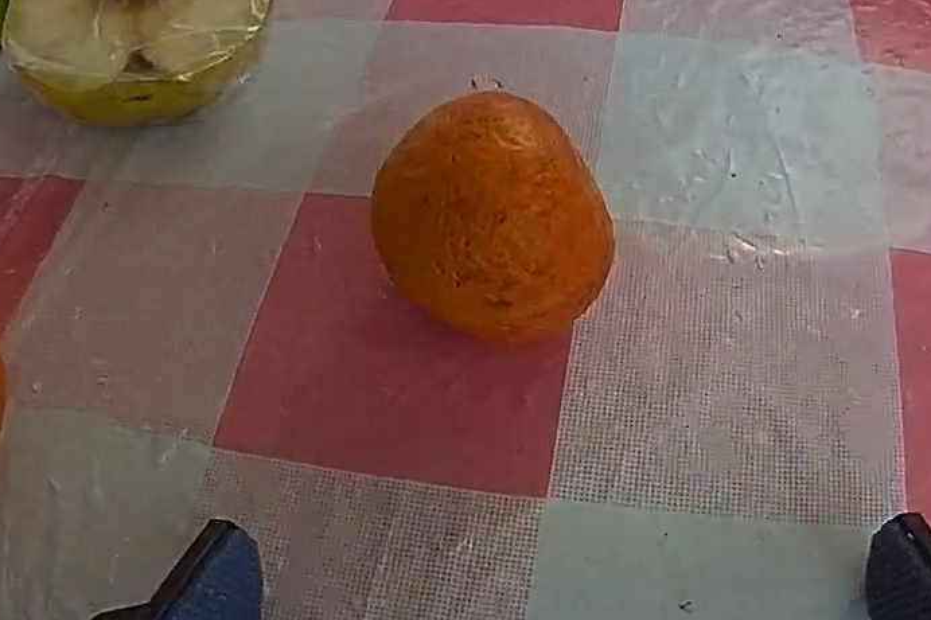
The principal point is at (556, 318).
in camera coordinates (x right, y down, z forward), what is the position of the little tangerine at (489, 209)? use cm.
[-1.0, -1.4, 11.3]

